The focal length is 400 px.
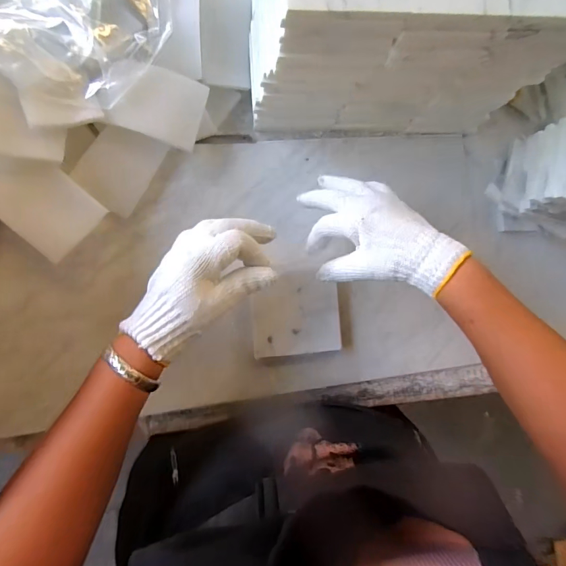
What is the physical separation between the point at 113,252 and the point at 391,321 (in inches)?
13.37

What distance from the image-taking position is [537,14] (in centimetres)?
30.3

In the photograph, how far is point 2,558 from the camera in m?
0.281

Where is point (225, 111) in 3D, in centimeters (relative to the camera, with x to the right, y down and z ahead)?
(-7.0, -21.4, 47.4)

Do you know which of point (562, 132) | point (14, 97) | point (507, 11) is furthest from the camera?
point (562, 132)

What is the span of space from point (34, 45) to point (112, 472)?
405mm

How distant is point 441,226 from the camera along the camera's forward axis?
1.716 feet

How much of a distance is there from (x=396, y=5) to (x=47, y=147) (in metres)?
0.355

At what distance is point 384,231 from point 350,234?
34mm

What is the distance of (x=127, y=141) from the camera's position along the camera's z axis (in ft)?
1.436

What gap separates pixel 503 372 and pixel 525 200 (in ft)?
0.803

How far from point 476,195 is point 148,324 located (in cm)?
43.4

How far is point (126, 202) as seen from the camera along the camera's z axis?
45.3cm

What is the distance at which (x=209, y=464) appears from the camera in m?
0.363

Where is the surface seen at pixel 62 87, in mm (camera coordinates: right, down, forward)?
(-225, -202, 396)

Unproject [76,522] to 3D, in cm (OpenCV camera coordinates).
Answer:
(-14.8, 16.9, 31.3)

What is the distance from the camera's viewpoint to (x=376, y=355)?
50.2 cm

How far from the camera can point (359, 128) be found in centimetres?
50.1

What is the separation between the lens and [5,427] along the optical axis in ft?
1.463

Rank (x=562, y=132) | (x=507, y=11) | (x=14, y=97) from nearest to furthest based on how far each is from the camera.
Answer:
1. (x=507, y=11)
2. (x=14, y=97)
3. (x=562, y=132)

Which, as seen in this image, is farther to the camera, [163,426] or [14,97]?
[163,426]

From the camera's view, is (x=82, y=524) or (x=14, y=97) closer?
(x=82, y=524)

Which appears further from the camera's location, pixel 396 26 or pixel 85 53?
pixel 85 53
